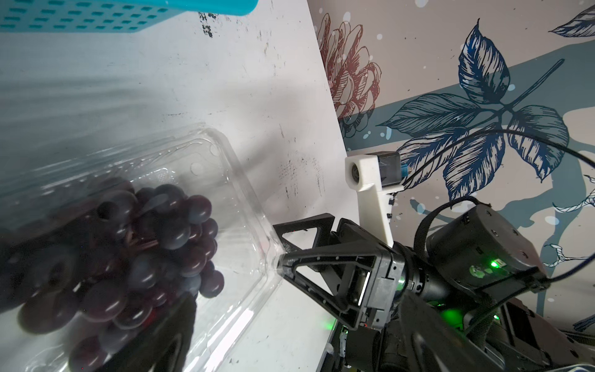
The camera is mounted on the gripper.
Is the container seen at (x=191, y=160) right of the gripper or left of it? left
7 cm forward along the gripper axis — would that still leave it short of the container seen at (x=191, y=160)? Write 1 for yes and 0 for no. 1
